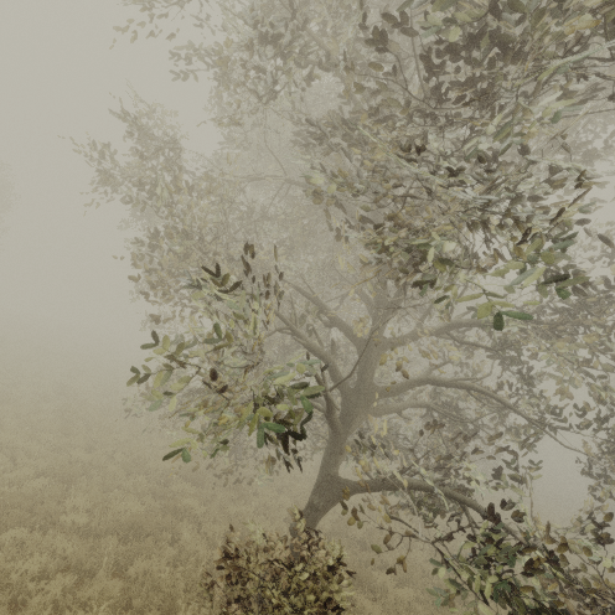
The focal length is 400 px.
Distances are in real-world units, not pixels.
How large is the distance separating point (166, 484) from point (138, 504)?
3.25m

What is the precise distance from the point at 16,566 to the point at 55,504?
8.40 ft

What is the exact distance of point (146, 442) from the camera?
1489 centimetres

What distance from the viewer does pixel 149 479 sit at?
39.7 ft

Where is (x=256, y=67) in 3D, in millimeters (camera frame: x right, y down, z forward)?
(-777, -3619, 5633)

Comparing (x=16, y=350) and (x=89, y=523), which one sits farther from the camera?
(x=16, y=350)

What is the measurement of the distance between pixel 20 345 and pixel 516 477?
2983 cm

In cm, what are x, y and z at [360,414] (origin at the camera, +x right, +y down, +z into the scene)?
(109, 220, 861)

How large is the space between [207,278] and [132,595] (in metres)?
6.03

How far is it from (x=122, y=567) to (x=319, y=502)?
3.94 meters

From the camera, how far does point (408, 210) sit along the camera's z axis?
4272 mm

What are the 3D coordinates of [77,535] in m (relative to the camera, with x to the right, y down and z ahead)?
(-4.69, 4.57, 8.31)

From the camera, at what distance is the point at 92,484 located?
957cm

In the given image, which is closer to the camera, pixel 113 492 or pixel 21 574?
pixel 21 574

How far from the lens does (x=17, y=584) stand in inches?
252

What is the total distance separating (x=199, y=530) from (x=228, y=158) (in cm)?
896

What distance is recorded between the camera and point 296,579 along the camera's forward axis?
507cm

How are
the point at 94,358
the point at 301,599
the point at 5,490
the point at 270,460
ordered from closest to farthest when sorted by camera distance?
the point at 270,460 → the point at 301,599 → the point at 5,490 → the point at 94,358

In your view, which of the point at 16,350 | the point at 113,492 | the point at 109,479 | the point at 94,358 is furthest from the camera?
the point at 94,358

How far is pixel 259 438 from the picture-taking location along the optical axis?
117 inches

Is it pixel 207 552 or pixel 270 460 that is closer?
pixel 270 460

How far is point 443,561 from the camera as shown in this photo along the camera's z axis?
5.87 m
